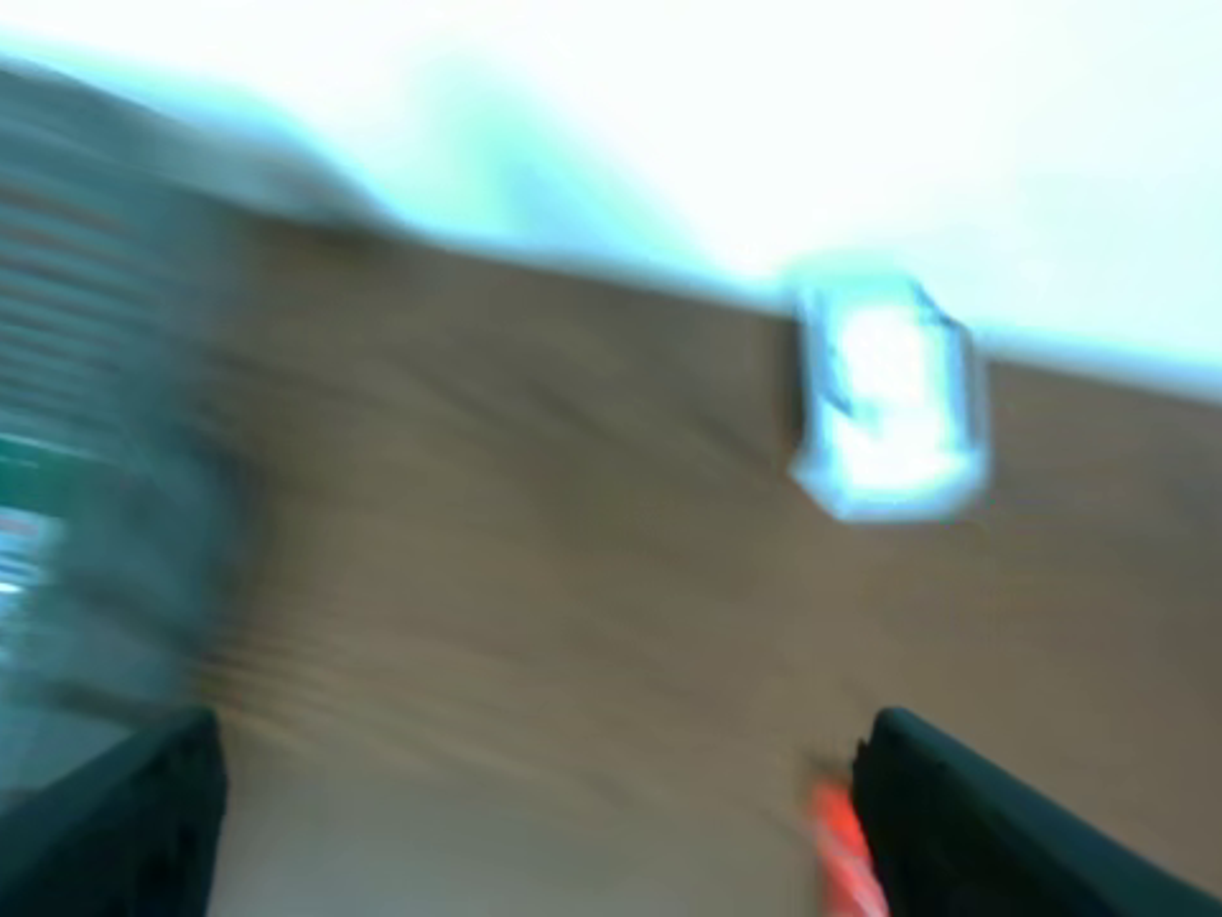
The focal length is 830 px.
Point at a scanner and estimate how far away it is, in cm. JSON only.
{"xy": [884, 396], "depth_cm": 49.4}
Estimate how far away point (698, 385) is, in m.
0.56
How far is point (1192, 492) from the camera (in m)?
0.57
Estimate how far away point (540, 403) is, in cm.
54.8
